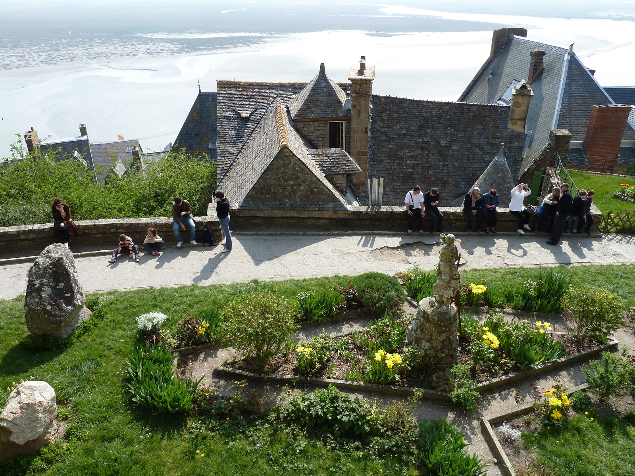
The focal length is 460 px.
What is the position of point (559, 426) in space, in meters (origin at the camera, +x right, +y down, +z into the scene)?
(4.00, 3.11, 7.53)

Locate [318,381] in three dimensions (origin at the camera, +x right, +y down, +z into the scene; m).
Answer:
(0.02, 2.57, 8.16)

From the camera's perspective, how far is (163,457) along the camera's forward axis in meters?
6.78

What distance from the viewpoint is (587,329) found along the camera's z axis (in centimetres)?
930

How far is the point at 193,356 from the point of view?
8836 mm

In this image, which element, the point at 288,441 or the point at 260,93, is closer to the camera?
the point at 288,441

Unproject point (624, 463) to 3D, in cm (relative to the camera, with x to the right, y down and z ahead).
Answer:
(467, 344, 693)

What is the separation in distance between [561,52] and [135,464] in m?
32.5

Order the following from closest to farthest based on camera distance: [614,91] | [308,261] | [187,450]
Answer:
[187,450] → [308,261] → [614,91]

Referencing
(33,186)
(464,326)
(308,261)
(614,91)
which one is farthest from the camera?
(614,91)

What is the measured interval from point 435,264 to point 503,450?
5.61m

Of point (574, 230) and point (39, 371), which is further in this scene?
point (574, 230)

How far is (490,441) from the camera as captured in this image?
24.0ft

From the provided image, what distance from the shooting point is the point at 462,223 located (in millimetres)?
14125

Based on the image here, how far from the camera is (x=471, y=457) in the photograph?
7.02m

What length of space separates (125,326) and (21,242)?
5.31 meters

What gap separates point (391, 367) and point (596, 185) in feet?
58.0

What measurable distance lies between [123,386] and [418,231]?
924cm

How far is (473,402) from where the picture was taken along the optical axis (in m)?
7.80

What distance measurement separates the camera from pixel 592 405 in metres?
7.98

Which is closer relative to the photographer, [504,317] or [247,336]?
[247,336]

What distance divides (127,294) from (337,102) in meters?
12.5

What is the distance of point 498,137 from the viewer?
20.9 meters
